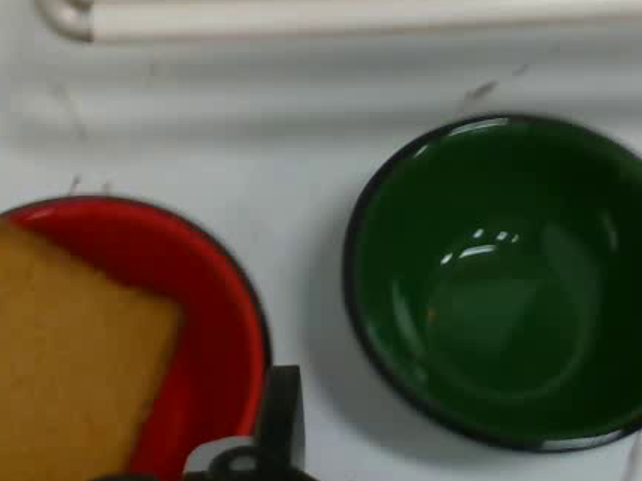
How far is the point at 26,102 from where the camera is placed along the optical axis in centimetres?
45.7

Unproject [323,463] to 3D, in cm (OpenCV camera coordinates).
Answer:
(0.1, 9.7, 39.0)

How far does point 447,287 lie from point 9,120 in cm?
22.9

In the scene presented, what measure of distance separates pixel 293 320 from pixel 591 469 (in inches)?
5.84

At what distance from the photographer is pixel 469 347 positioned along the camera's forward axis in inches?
15.76

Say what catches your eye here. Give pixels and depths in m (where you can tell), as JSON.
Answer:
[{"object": "red bowl", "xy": [218, 326]}, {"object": "green bowl", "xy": [532, 281], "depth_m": 0.413}, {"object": "bread", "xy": [3, 354]}]

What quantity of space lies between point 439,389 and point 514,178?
10.1 cm

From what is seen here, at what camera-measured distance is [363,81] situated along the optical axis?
466 mm

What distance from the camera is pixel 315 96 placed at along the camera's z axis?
46.2cm

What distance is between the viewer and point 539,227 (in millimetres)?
414

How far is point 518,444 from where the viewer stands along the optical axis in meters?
0.33

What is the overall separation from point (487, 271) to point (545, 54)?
13.2 cm

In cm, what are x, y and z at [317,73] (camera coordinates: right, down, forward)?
(-0.2, -8.5, 46.8)

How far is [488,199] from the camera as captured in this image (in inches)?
16.20

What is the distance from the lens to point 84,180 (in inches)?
17.38
